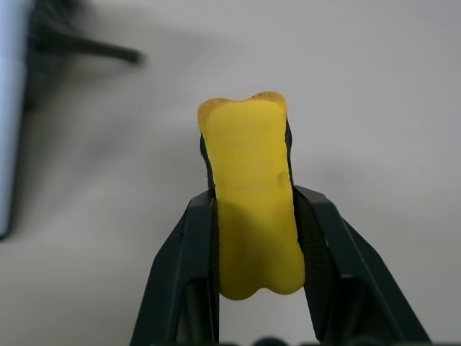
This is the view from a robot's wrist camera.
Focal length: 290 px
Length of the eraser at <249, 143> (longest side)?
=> 59 mm
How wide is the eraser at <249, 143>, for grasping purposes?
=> 23 mm
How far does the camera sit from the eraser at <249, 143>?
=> 90 mm
